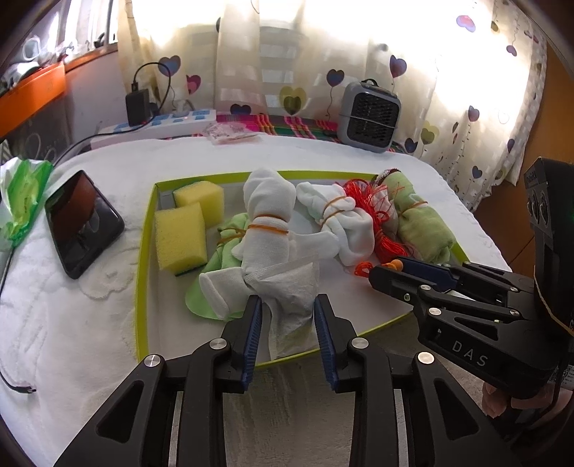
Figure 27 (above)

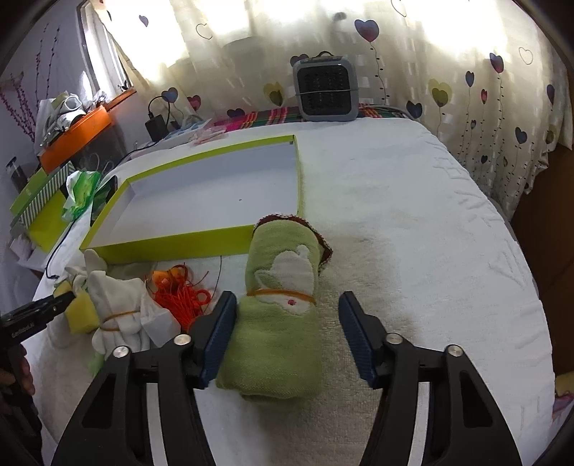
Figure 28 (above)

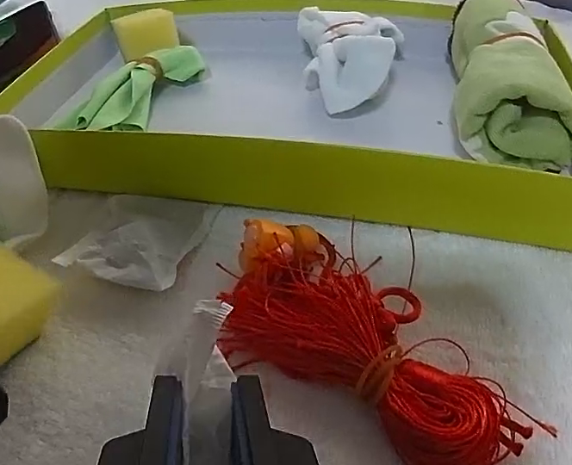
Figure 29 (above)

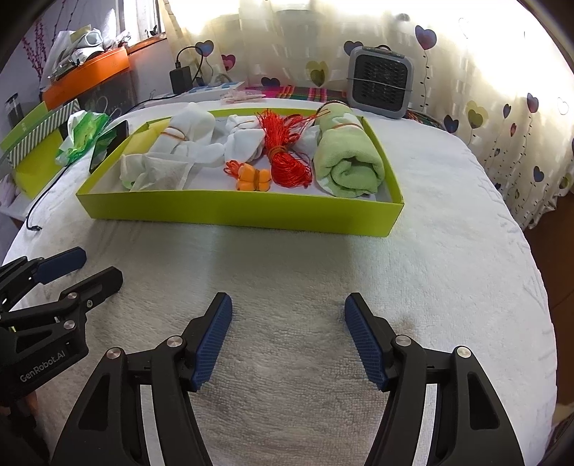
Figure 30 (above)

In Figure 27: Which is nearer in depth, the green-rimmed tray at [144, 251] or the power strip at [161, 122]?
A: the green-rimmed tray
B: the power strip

A

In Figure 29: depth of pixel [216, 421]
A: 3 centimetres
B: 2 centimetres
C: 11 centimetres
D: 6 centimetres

C

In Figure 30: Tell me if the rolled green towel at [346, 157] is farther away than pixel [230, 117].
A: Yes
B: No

B

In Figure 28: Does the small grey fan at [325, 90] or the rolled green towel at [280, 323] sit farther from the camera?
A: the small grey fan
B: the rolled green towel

A

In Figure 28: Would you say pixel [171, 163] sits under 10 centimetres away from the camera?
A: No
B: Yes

A

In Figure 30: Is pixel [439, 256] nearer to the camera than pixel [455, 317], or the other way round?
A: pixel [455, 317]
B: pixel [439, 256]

A

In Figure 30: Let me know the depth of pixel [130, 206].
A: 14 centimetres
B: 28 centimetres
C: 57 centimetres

A

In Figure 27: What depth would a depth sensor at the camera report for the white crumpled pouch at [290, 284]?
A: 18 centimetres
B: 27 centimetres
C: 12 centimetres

C

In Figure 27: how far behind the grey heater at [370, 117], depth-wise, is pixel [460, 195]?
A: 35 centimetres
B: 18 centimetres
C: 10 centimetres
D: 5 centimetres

A

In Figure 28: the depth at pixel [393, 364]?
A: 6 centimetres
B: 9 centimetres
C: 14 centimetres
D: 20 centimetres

A

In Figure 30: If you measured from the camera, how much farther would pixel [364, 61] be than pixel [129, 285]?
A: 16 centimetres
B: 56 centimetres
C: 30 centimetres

A

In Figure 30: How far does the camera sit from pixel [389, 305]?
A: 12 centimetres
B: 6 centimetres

A

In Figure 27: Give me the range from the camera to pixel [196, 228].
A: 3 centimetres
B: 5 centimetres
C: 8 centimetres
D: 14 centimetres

D

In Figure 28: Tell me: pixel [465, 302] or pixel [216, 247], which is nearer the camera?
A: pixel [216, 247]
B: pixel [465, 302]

B

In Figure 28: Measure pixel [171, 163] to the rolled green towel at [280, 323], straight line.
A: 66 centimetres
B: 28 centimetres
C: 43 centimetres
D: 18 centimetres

B

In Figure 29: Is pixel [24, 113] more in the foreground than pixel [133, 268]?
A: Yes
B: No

B

